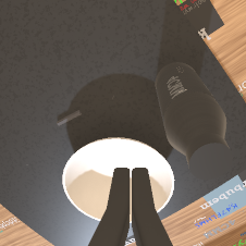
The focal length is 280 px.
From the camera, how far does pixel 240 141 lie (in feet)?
1.144

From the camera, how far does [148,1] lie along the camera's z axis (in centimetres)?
27.4

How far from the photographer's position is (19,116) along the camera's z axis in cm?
34.1

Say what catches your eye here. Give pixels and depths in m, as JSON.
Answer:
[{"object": "bowl", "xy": [99, 167], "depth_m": 0.367}]

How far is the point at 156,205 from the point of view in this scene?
1.181ft

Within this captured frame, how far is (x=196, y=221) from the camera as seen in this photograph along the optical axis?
0.422 m

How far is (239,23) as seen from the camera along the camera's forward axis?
28.2cm

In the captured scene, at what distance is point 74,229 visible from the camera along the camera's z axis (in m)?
0.434

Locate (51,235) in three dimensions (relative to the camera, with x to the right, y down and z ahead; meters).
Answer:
(-0.122, 0.196, 0.446)

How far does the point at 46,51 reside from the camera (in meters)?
0.302
